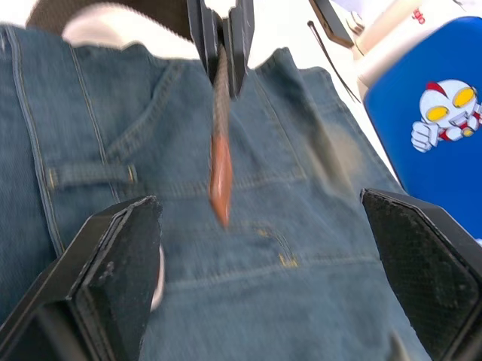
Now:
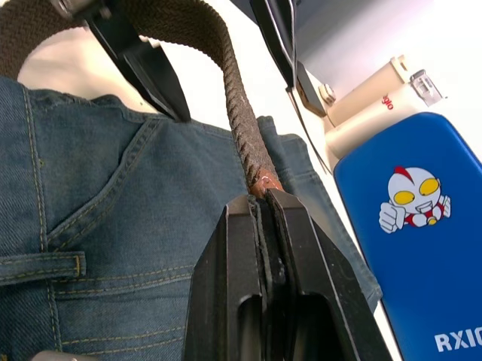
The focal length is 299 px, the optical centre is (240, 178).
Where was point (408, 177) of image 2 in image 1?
[441, 91]
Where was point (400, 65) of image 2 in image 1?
out of view
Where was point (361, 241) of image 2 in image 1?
[395, 162]
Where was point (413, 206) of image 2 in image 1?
[447, 120]
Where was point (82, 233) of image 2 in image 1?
[130, 149]
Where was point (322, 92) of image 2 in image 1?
[350, 22]
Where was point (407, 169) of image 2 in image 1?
[439, 83]
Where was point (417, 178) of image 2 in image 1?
[451, 91]
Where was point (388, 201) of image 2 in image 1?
[420, 119]
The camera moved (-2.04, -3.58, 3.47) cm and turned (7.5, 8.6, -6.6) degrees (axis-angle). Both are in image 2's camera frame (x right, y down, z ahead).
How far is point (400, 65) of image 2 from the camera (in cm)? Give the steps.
In image 1: out of view, so can't triangulate
Depth ~ 59.4 cm
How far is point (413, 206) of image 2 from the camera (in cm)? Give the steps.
In image 1: (447, 120)
Lens distortion: small
With the camera's turn undone = (447, 120) rotated by (-7.5, -8.6, 6.6) degrees = (387, 182)
Parallax in x = 387 - 413 = -26 px
Pixels from centre = 387 - 240 = 147 px
Depth = (focal length * move right - pixels from centre * move ahead) / parallax = (299 * (-2.04) - 147 * 3.47) / (-26) = (-609.96 - 510.09) / (-26) = -1120.05 / (-26) = 43.1 cm
